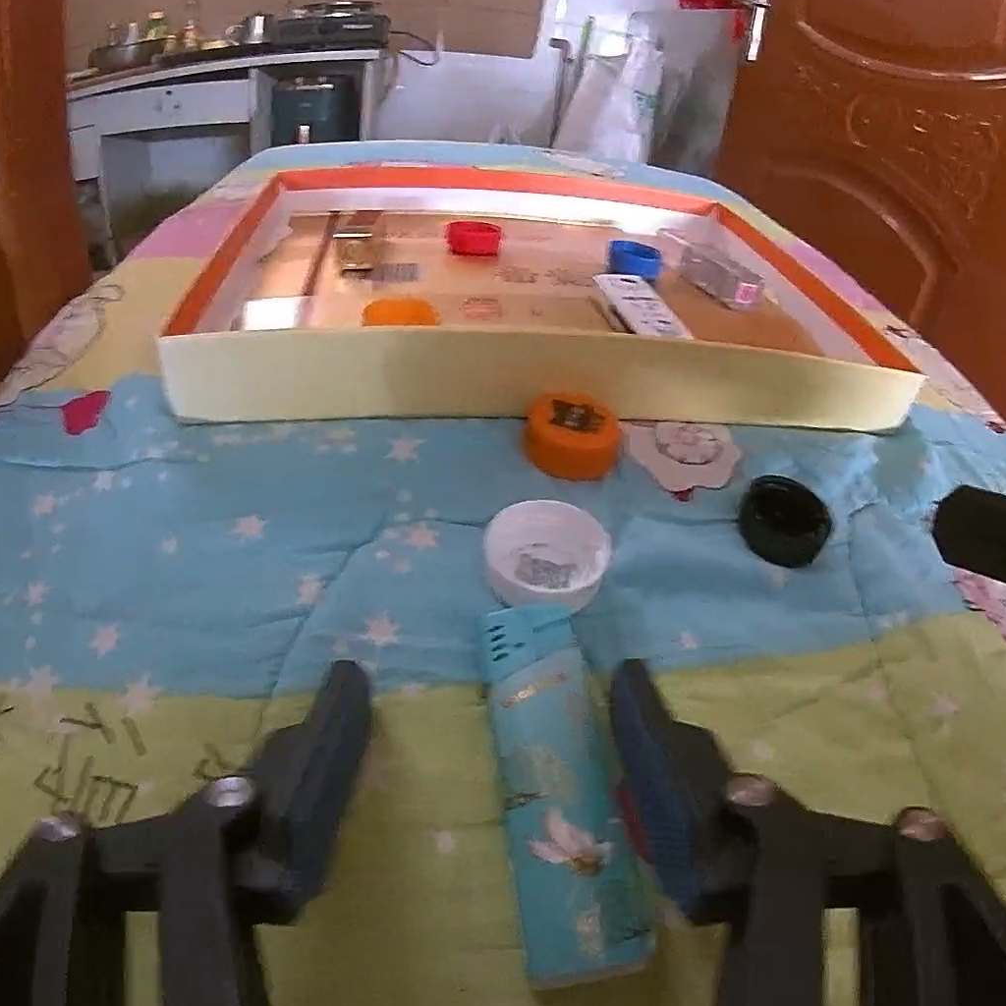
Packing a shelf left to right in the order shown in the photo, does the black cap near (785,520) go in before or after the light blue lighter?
after
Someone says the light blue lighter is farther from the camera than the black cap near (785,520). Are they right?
no
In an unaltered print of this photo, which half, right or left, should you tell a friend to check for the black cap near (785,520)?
right
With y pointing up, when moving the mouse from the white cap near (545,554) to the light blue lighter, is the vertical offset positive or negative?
negative
